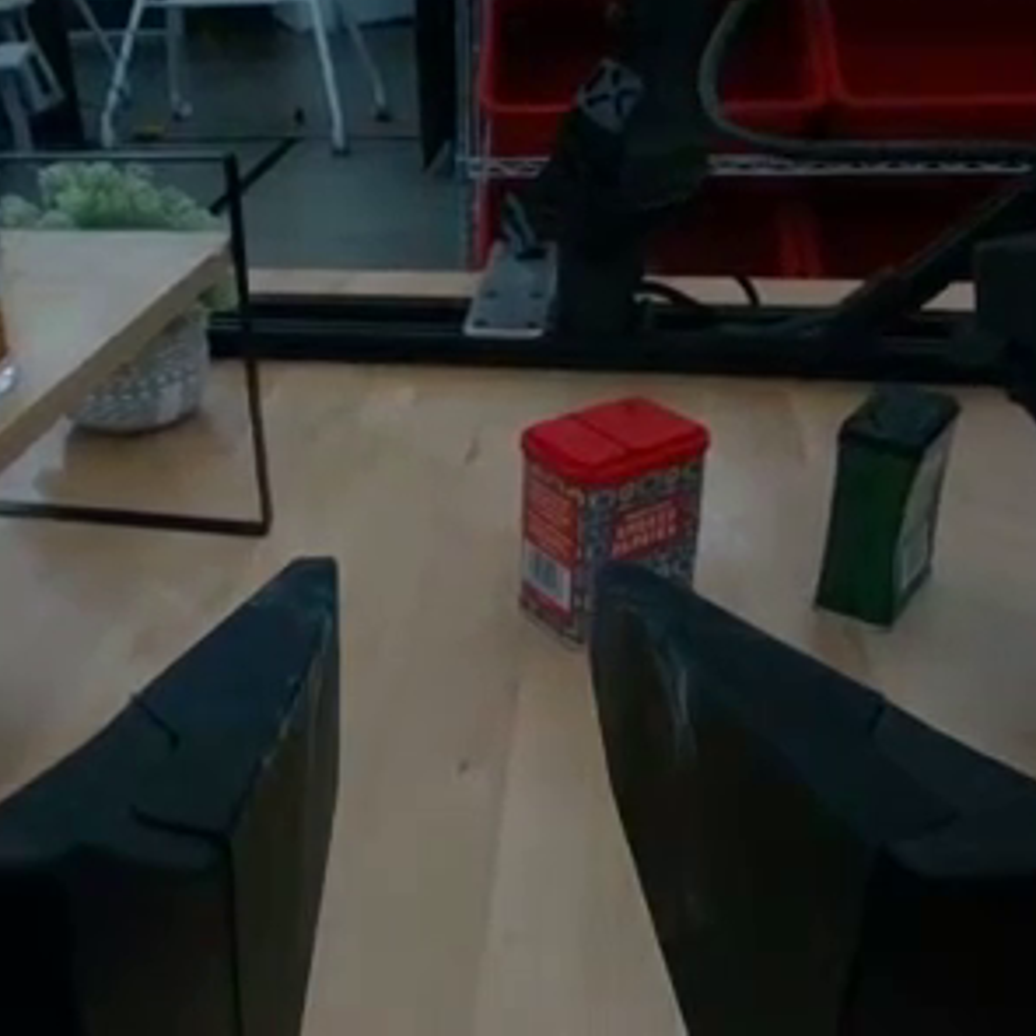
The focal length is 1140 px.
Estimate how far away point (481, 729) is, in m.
0.41
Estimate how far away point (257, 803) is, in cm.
6.4
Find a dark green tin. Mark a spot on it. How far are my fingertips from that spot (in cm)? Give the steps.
Where the fingertips would meet: pixel (472, 613), depth ≈ 11.0 cm
Dark green tin: pixel (887, 505), depth ≈ 42.8 cm
Ahead = object depth − fingertip depth = 42.8 − 11.0 = 31.8 cm
Right of the fingertips ≈ 18.7 cm
Down from the fingertips ≈ 1.5 cm
Straight-line distance = √(ahead² + right² + down²) = √(31.8² + 18.7² + 1.5²) = 36.9 cm
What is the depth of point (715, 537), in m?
0.52
